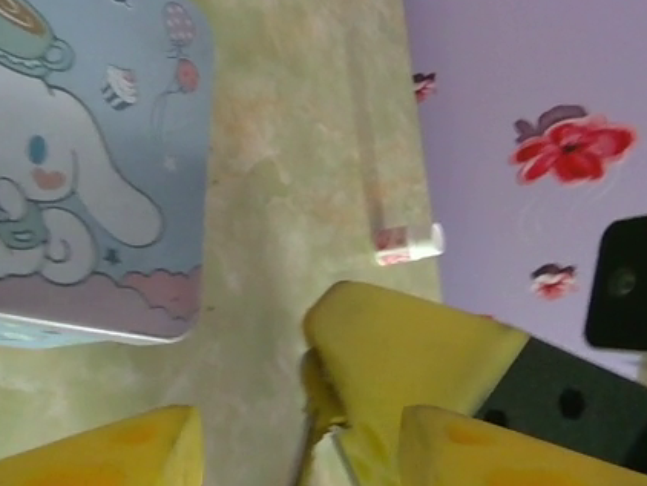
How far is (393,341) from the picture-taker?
121mm

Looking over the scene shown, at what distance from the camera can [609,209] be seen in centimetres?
61.1

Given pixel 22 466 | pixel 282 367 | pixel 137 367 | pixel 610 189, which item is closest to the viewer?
pixel 22 466

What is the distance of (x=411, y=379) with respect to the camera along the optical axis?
116 millimetres

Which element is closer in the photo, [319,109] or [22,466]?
[22,466]

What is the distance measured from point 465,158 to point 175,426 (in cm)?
64.5

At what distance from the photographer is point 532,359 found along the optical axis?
11.7 cm

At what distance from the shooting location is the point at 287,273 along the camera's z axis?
0.385 m

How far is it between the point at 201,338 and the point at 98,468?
9.54 inches

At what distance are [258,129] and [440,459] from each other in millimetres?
330

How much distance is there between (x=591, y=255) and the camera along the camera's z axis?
0.616 metres

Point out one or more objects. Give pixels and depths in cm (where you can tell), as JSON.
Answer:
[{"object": "Cinnamoroll tin", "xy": [3, 134], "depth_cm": 15.0}, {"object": "thin key", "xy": [308, 442]}, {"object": "table", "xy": [278, 74], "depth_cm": 41.6}]

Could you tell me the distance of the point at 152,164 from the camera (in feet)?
0.636

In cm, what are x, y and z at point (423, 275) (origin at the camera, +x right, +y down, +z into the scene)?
(9.6, 3.0, 58.6)

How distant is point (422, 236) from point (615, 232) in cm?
29.3

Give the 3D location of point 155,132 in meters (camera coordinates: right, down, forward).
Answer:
(-0.056, -0.037, 0.197)

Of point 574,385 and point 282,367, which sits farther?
point 282,367

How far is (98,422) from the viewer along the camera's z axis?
0.248 m
